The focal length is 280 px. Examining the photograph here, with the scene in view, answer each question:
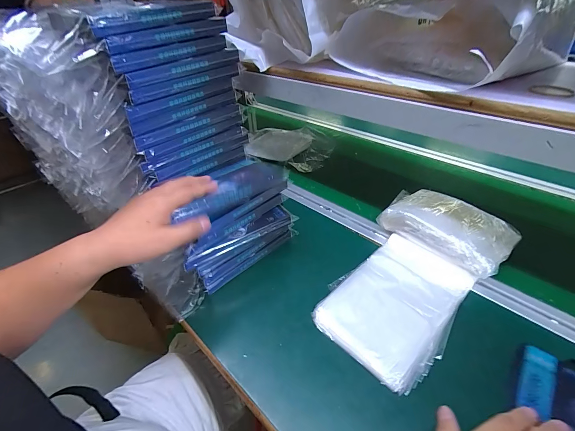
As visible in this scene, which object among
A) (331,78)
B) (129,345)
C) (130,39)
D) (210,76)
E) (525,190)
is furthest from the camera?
(129,345)

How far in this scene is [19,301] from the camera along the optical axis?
26.9 centimetres

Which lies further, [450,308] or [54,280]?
[450,308]

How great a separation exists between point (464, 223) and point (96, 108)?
0.512 meters

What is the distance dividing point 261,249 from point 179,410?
0.265 meters

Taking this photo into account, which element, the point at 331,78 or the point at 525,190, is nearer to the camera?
the point at 331,78

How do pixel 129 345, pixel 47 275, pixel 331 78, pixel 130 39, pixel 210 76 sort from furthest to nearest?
pixel 129 345 > pixel 331 78 > pixel 210 76 > pixel 130 39 > pixel 47 275

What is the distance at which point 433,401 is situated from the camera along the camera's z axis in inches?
11.41

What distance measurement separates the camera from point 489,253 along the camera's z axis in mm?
387

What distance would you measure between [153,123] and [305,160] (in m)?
0.420

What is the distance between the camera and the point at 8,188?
1873 mm

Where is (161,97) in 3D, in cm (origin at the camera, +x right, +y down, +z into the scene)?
(-15.8, -14.7, 35.5)

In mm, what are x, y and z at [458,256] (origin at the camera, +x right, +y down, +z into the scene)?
(241, 58, 401)

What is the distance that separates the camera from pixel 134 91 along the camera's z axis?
12.98 inches

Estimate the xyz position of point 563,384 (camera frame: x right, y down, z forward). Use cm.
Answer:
(27.4, 16.8, 28.2)

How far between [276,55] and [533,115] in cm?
43.5

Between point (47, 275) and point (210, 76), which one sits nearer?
point (47, 275)

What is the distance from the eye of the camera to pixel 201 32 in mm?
373

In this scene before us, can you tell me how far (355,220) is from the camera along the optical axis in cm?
53.0

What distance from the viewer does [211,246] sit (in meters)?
0.378

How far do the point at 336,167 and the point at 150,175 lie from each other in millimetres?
431

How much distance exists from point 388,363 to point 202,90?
0.417 metres

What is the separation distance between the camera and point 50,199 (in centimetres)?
196.4
